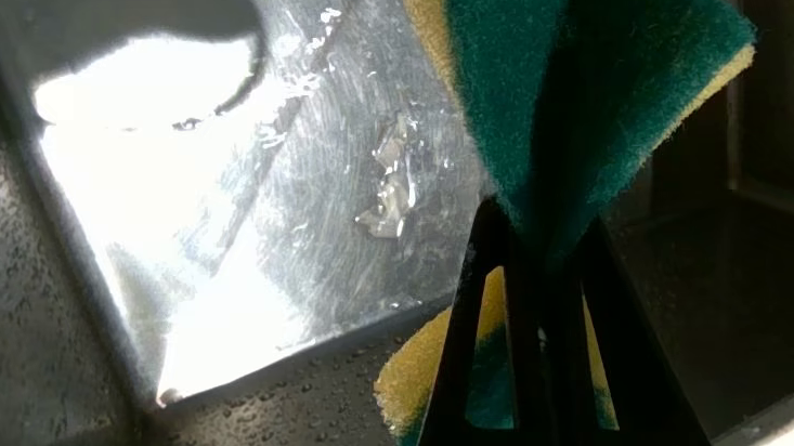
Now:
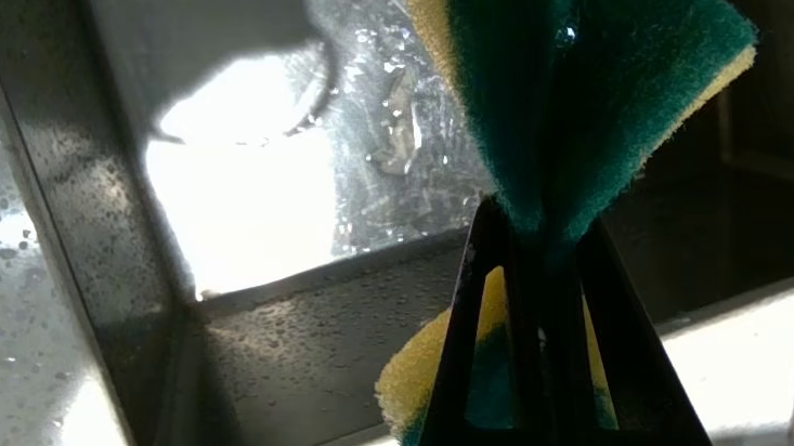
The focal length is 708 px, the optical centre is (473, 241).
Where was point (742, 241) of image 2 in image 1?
[785, 309]
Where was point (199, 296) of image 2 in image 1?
[161, 400]
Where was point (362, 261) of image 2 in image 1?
[351, 339]
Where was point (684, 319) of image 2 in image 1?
[756, 432]
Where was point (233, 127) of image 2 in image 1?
[192, 199]
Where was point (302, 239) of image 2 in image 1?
[281, 322]
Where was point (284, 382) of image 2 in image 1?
out of view
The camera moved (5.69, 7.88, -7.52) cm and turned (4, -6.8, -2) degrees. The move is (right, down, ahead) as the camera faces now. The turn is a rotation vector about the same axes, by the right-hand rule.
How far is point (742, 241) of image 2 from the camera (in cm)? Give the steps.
Same point in image 1: (785, 309)
Lens distortion: small
Without the rotation = (785, 309) rotated by (-4, 6.8, 2) degrees = (892, 379)
Disparity in x = 892 - 742 = 150 px
Pixels from centre = 892 - 473 = 419 px
Depth = (focal length * move right - pixels from centre * move ahead) / disparity = (708 * 5.69 - 419 * (-7.52)) / 150 = (4028.52 - (-3150.88)) / 150 = 7179.4 / 150 = 47.9 cm
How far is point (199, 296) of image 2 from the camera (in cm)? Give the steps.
Same point in image 1: (161, 400)
Lens distortion: small
Without the rotation = (161, 400) rotated by (-4, 6.8, 2) degrees = (246, 435)
Disparity in y = 435 - 296 = 139 px
Pixels from centre = 435 - 241 = 194 px
Depth = (focal length * move down - pixels from centre * move ahead) / disparity = (708 * 7.88 - 194 * (-7.52)) / 139 = (5579.04 - (-1458.88)) / 139 = 7037.92 / 139 = 50.6 cm
